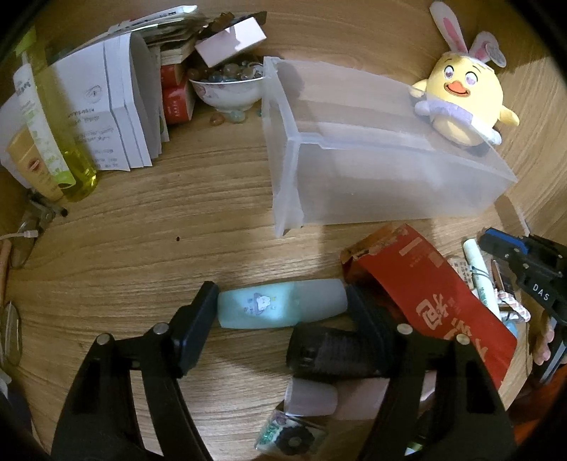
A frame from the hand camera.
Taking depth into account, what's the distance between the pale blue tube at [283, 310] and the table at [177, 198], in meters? Estimated: 0.120 m.
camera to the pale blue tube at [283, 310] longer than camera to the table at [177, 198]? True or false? False.
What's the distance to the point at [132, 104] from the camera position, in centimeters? 11.6 cm from the camera.
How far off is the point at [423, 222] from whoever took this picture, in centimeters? 16.9 cm, roughly.
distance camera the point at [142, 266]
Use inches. It's 4.9 in away.
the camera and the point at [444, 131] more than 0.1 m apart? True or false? True.
